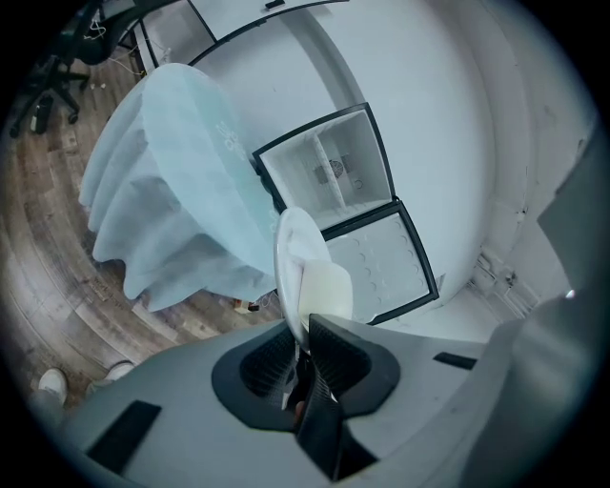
<question>Which object has the greater depth, the white fridge at (336, 170) or the surface at (323, 208)?</question>
<answer>The surface at (323, 208)</answer>
<question>Estimate the extra distance from the camera to the surface at (287, 145) compared with the surface at (229, 293). Give it in cm. A rough figure will do.</question>
<answer>About 11 centimetres</answer>
<question>what depth is the surface at (302, 154) at
Give it in cm. A rough figure will do.</question>
<answer>About 62 centimetres</answer>
<question>Is the surface at (414, 213) in excess of 200 centimetres from the lens?</question>
<answer>Nope</answer>
<question>I want to know how far the surface at (333, 194) is from the camera. Give it in cm. A rough figure will do.</question>
<answer>About 72 centimetres</answer>
<question>How far off is the white fridge at (336, 170) from the surface at (229, 293), in cm? A rough figure will do.</question>
<answer>About 69 centimetres</answer>
